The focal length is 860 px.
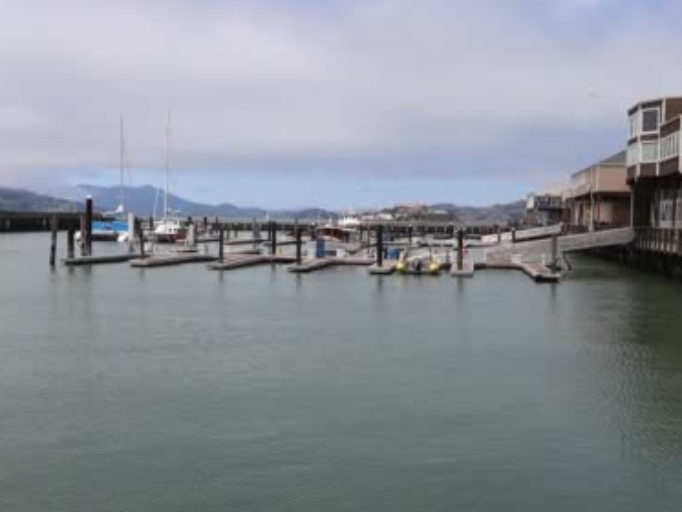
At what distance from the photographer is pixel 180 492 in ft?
42.5

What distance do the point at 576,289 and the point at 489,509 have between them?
33.6 meters

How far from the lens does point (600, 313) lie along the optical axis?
34.2 metres

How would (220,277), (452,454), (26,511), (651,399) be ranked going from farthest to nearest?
(220,277), (651,399), (452,454), (26,511)

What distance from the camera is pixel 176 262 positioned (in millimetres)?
63183

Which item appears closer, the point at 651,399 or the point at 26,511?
the point at 26,511

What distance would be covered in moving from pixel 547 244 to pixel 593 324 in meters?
28.0

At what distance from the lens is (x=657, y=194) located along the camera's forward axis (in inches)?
2390

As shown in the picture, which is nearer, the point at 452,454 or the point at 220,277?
the point at 452,454

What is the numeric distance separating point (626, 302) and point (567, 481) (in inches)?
1038

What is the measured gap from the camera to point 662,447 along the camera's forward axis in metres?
15.4

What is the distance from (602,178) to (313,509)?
63.6m

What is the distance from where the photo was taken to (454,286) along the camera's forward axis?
4662 cm

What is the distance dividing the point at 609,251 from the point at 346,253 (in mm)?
22262

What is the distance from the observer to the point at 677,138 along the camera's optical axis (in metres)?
46.8

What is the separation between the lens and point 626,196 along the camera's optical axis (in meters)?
71.7

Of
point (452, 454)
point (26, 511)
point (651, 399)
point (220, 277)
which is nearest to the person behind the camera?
point (26, 511)

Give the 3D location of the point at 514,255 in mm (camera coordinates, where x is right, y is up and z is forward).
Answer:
(12824, 73, 63267)

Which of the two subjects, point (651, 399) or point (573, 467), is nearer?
point (573, 467)

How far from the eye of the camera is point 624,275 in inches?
2138

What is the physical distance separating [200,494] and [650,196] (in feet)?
185

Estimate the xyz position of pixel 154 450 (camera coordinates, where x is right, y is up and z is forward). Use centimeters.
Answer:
(-327, -341, 1506)

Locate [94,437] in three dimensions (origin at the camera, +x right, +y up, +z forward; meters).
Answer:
(-4.56, -3.36, 15.85)
